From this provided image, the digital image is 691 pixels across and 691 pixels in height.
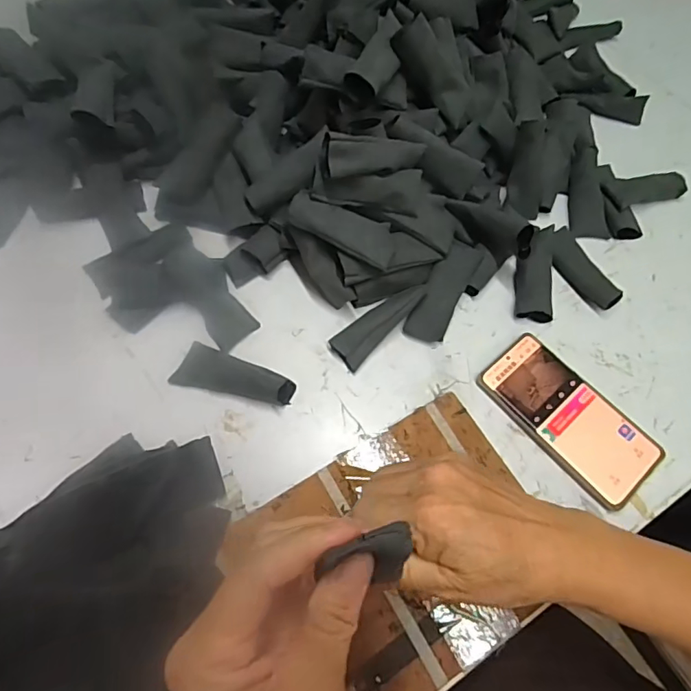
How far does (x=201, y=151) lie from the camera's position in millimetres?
532

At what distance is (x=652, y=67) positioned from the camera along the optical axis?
2.213ft

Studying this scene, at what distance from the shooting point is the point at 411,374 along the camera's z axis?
1.592 ft

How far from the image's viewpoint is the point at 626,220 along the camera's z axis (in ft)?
1.752

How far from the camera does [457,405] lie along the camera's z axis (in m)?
0.458

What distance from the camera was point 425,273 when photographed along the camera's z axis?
508 millimetres

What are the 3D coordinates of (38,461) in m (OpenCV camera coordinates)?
(-0.257, 0.096, 0.468)

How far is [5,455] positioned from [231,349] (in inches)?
7.98

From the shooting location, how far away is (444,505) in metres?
0.244

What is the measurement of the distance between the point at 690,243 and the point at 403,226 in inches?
13.09

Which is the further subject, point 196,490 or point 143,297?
point 143,297

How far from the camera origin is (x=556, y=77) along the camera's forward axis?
0.640 meters

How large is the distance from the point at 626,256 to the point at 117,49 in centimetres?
61.5

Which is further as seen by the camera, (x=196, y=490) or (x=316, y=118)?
(x=316, y=118)

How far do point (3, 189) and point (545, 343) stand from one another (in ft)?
1.932

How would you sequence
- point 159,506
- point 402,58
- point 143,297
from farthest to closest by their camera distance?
1. point 143,297
2. point 402,58
3. point 159,506

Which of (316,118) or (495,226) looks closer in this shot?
(495,226)

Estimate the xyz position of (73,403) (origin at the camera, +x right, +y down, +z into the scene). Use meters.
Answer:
(-0.241, 0.050, 0.490)

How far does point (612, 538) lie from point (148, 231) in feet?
1.613

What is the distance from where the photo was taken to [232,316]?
0.510 metres

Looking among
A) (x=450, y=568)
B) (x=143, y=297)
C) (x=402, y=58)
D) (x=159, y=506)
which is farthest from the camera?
(x=143, y=297)

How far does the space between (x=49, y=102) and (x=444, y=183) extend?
429mm

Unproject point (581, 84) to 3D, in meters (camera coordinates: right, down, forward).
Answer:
(0.303, -0.335, 0.623)
